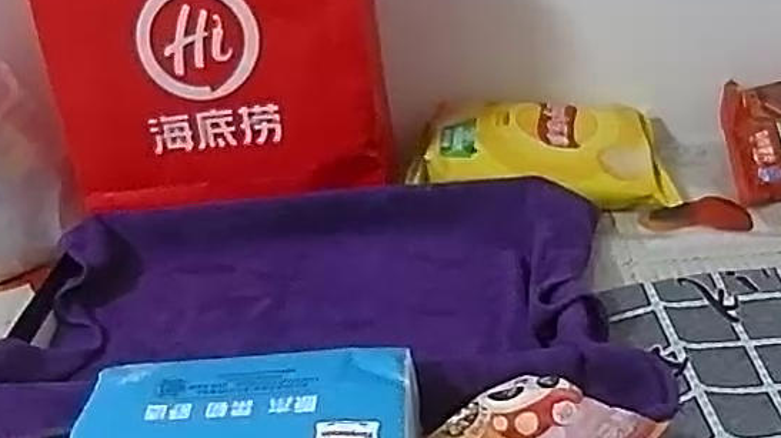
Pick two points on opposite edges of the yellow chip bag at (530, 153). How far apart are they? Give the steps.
Actual span ≈ 16.6 cm
Edges: (424, 149), (658, 159)
Span in the image = √((658 - 424)² + (159 - 149)²) = 234 px
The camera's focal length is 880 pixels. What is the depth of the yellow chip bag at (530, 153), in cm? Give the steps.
Depth = focal length × actual span / span in the image = 880 × 16.6 / 234 = 62.4 cm
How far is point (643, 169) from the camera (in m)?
0.61
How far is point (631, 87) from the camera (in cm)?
68.1
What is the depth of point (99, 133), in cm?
56.2
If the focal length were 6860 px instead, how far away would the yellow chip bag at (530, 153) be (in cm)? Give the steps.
Depth = focal length × actual span / span in the image = 6860 × 16.6 / 234 = 486.6 cm
